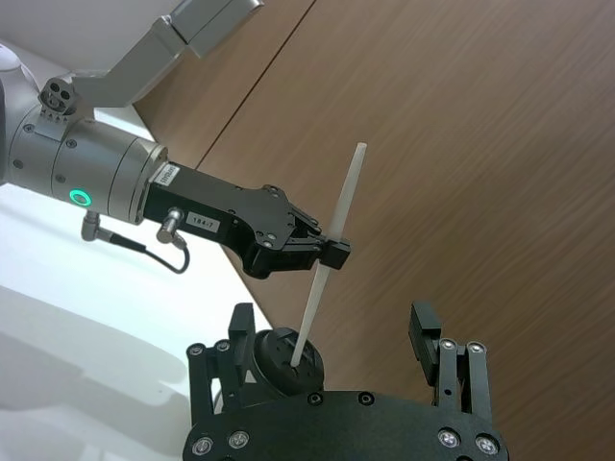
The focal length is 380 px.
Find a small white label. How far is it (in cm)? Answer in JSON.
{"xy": [195, 220], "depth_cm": 24.4}
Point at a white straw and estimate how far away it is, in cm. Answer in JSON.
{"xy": [340, 215], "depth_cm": 26.9}
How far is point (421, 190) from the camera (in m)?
0.493
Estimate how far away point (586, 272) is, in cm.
38.0
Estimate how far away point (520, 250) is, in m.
0.418
